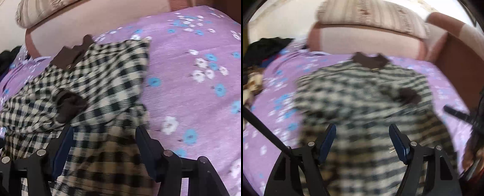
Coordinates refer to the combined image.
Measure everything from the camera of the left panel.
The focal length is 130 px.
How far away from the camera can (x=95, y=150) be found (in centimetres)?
18.1

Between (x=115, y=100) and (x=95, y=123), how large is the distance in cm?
5.1

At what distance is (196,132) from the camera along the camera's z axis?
151 mm

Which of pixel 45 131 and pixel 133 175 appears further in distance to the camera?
pixel 45 131

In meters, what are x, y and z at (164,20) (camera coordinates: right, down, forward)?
(0.148, -0.241, 0.342)

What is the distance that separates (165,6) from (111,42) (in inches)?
10.99

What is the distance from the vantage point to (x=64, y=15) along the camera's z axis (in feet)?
1.339

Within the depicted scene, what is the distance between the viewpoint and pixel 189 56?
22.9 centimetres

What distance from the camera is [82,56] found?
336 millimetres

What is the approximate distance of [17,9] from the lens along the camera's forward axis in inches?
14.17

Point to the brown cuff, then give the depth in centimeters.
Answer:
(70, 106), 18.8 centimeters

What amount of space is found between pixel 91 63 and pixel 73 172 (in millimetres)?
238

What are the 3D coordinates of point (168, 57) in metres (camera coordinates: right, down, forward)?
(0.102, -0.083, 0.247)

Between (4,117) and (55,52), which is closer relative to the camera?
(4,117)

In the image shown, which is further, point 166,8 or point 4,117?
point 166,8

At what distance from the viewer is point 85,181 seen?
0.132m

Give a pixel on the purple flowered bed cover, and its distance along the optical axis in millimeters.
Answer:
(200,95), 179 millimeters

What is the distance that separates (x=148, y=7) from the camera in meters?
0.393

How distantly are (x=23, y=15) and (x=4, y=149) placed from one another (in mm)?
556
